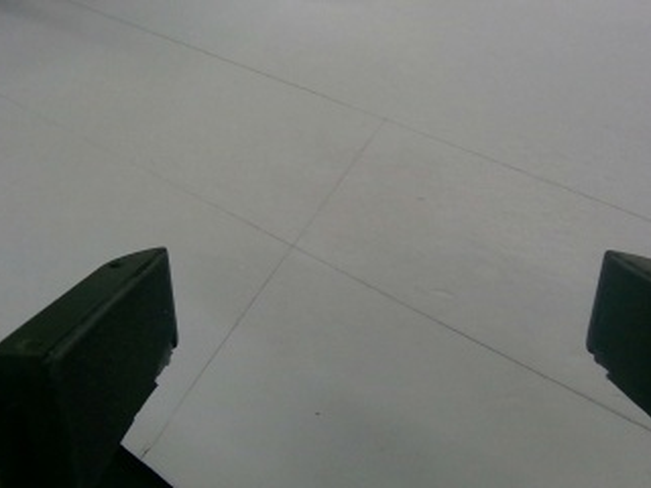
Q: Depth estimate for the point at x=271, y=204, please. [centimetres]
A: 22.7 centimetres from the camera.
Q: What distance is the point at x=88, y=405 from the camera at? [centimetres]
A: Approximately 6.5 centimetres.
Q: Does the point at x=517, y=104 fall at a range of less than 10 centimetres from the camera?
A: No
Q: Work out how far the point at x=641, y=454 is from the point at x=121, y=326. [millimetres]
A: Looks like 182 millimetres.
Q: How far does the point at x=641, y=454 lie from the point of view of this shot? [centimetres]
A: The camera is 15.6 centimetres from the point at x=641, y=454.
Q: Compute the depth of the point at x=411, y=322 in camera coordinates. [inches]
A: Maybe 7.5 inches.
